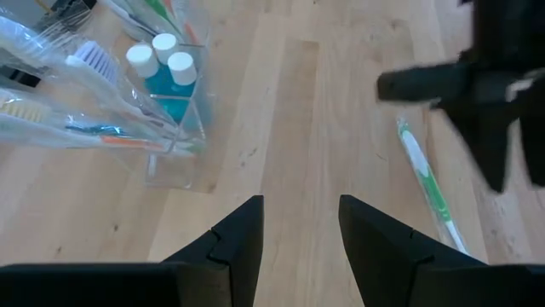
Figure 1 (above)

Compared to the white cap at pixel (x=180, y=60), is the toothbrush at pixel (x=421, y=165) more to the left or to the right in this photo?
right
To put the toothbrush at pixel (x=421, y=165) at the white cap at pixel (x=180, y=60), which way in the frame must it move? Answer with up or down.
up
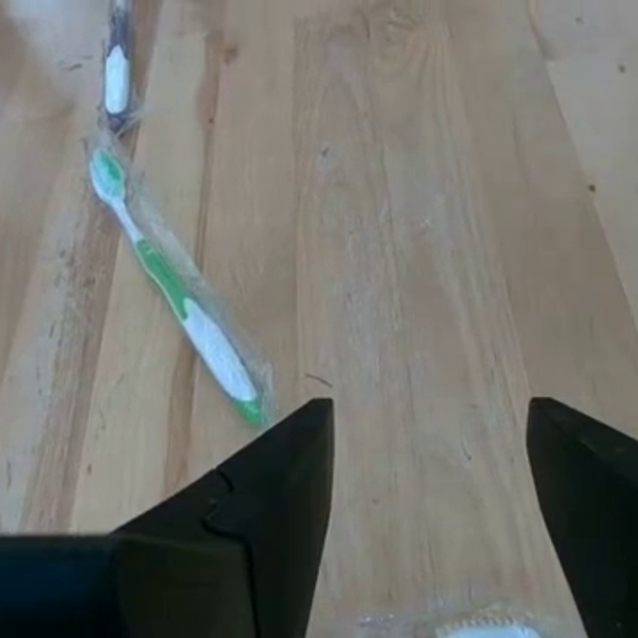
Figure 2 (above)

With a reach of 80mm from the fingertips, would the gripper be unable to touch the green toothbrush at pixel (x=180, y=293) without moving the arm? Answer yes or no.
yes
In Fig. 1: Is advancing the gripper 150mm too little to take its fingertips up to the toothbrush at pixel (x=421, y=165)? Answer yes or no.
yes
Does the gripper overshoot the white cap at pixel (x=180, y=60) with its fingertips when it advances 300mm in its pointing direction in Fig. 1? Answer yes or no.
yes
